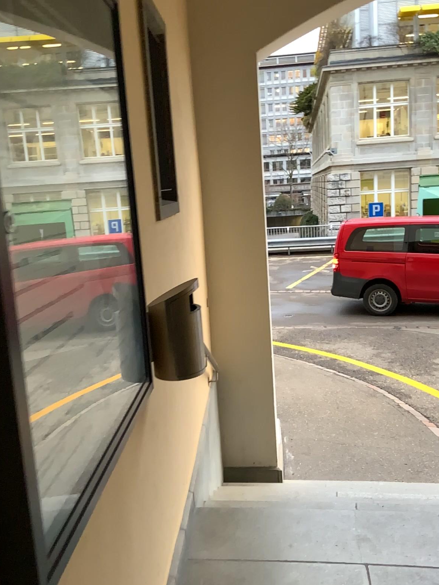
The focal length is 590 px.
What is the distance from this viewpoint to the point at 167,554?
218 centimetres

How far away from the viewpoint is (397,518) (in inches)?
101

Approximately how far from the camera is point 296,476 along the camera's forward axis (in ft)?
14.5

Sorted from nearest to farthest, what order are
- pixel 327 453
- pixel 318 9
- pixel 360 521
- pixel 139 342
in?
pixel 139 342
pixel 360 521
pixel 318 9
pixel 327 453

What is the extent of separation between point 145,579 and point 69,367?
3.42 ft

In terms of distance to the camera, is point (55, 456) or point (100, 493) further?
point (100, 493)

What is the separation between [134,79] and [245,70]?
2.37 meters

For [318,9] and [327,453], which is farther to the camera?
[327,453]

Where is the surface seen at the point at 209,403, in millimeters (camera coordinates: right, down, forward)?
(-60, 677, 3635)

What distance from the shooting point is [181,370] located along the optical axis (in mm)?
2052

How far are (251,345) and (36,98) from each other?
369cm

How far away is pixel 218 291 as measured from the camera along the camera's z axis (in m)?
4.44

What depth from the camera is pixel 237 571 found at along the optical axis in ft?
7.54

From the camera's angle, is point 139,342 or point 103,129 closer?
point 103,129

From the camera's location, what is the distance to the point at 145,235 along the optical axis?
7.19 feet

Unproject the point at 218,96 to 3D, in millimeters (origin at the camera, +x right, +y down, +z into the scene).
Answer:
(-11, -1415, 4239)

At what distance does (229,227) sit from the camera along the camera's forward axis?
14.4 feet

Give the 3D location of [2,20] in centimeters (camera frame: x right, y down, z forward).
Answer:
(-32, -40, 87)

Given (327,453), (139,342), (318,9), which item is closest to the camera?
(139,342)

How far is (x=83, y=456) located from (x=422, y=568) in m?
1.63

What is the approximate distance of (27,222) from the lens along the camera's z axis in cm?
95

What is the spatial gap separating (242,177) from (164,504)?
2.70m

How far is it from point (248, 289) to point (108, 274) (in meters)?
3.03
